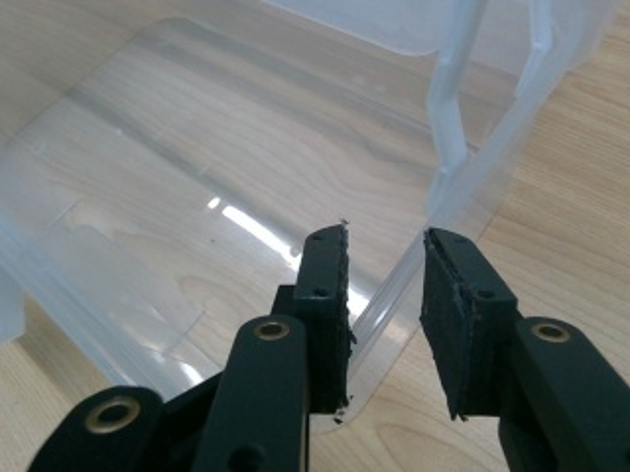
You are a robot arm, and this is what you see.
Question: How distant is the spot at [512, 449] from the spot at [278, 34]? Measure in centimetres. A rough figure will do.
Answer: 31

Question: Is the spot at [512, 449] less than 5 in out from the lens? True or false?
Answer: True.

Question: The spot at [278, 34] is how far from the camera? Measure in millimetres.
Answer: 315

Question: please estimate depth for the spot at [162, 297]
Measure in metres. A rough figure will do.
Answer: 0.23

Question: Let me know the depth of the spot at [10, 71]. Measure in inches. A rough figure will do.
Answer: 14

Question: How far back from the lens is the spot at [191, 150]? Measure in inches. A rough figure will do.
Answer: 11

